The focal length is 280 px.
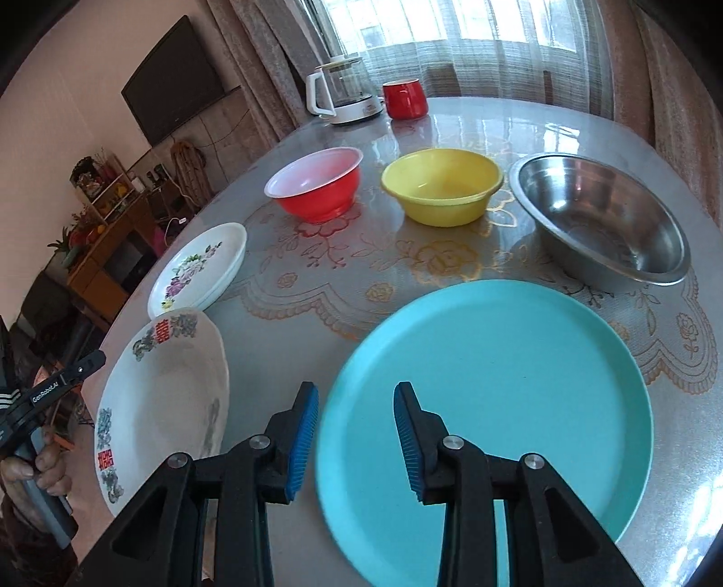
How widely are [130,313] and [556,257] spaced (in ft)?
1.793

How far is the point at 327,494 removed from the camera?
4.95 inches

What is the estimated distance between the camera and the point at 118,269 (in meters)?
2.097

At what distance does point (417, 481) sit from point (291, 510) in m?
0.109

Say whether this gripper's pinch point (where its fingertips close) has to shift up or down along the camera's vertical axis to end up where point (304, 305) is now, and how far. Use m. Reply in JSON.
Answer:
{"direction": "up", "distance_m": 0.045}

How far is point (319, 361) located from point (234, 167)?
172.9cm

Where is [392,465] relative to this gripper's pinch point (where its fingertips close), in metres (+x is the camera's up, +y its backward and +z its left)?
(-0.046, -0.006, -0.019)

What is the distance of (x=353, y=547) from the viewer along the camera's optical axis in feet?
0.344

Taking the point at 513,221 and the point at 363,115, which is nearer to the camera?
the point at 513,221

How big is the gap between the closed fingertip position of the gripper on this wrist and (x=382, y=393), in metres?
0.039

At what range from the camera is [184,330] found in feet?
0.683

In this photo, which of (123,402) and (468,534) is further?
(123,402)

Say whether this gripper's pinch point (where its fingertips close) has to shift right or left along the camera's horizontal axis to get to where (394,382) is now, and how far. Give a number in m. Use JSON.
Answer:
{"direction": "right", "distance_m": 0.023}

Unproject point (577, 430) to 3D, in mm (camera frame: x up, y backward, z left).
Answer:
(-65, -109, -125)

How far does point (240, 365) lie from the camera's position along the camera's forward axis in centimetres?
21.0

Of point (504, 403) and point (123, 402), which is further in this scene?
point (123, 402)

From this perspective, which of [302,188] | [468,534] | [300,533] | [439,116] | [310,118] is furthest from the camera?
[310,118]

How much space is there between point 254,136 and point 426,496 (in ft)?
5.384

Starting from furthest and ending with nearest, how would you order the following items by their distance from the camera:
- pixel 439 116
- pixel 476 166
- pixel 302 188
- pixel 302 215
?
pixel 439 116
pixel 302 188
pixel 302 215
pixel 476 166

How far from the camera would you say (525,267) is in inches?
7.36

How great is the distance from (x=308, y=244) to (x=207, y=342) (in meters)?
0.145

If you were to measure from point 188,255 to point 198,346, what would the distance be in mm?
200

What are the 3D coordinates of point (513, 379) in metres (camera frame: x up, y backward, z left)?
(-0.038, -0.142, -0.093)

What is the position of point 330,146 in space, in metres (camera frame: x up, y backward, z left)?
(0.327, -0.466, 0.049)

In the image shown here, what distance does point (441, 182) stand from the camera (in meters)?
0.268

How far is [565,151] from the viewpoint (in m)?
0.277

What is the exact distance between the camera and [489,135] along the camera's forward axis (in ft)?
1.139
